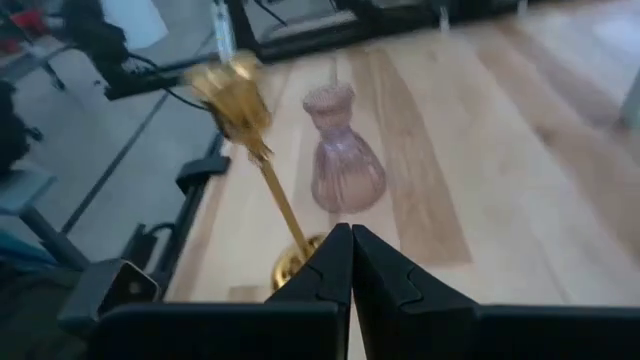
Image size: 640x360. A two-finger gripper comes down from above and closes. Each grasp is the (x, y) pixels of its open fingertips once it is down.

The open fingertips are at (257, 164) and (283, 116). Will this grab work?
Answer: No

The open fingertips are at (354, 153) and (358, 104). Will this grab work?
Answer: Yes

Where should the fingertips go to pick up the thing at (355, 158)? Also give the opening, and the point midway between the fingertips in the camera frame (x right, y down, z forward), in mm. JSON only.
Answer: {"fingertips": [[298, 144], [376, 122]], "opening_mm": 64, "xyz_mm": [13, -38, 256]}

